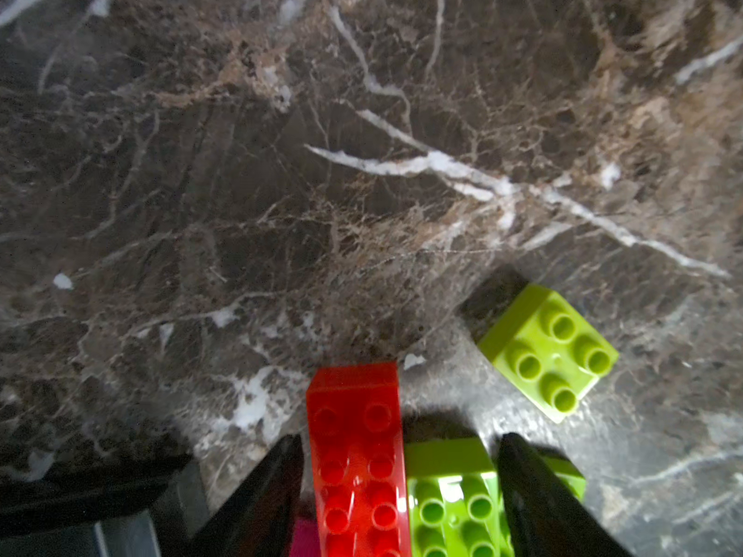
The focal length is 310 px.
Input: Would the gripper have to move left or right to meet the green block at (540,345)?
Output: right
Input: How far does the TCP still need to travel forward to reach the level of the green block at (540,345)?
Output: 21 millimeters
